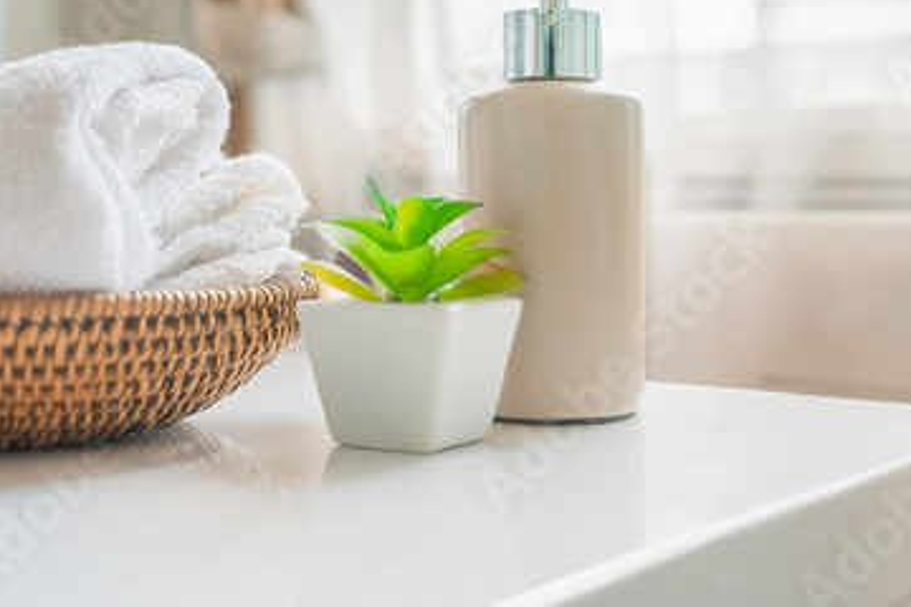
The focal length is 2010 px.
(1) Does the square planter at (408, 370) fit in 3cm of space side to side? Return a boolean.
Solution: false
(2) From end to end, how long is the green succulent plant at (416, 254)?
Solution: 7.3cm
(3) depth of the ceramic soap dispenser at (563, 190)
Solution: 69.2cm
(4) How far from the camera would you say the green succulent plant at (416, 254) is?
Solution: 66.5cm
